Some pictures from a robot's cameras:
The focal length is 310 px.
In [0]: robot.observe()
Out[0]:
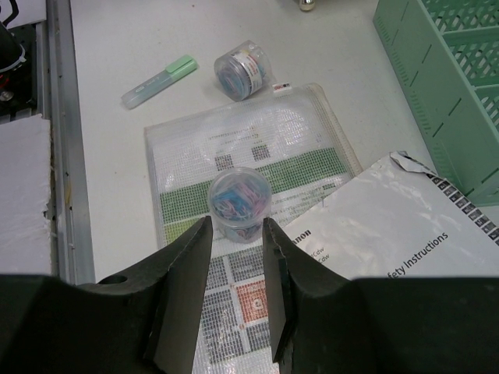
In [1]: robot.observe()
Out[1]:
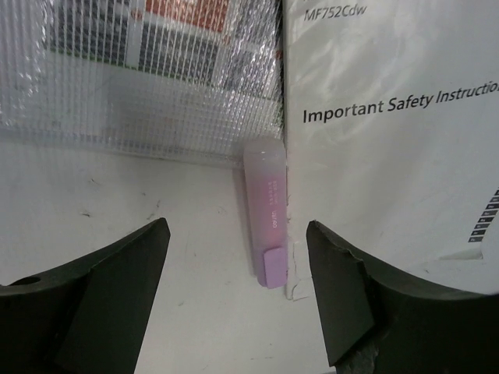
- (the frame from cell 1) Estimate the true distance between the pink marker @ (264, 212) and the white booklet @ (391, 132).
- 3.5 in
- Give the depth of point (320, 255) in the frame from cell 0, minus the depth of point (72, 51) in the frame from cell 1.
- 6.5 in
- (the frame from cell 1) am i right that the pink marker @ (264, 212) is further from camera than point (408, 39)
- yes
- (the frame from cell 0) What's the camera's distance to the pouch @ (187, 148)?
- 14.7 in
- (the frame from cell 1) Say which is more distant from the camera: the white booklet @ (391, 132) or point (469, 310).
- the white booklet @ (391, 132)
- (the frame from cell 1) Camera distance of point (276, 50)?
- 5.8 in
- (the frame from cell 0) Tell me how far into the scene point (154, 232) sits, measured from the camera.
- 12.9 in
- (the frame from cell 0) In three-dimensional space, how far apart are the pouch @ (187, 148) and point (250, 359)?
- 9.5 in
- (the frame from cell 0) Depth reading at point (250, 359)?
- 10.3 in
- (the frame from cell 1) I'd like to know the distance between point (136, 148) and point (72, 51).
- 2.0 in
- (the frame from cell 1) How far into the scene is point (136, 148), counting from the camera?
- 6.1 in
